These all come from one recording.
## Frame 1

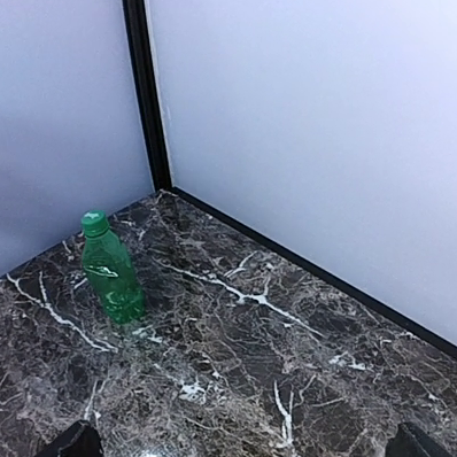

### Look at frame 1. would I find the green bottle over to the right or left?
left

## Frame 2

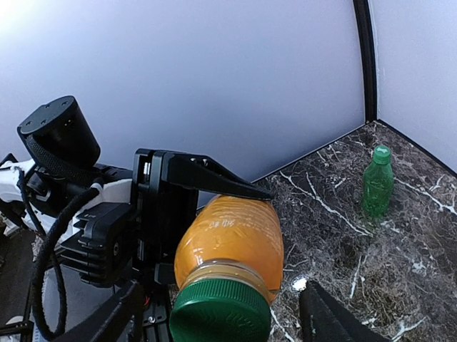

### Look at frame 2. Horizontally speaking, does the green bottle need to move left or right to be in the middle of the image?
left

